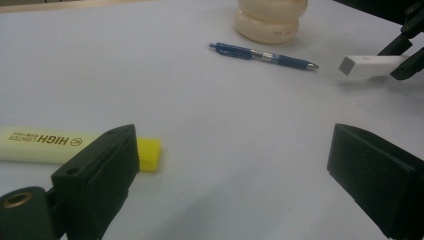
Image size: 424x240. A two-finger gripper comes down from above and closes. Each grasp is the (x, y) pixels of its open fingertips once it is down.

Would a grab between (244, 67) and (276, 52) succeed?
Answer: No

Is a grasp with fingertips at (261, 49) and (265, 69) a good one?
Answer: Yes

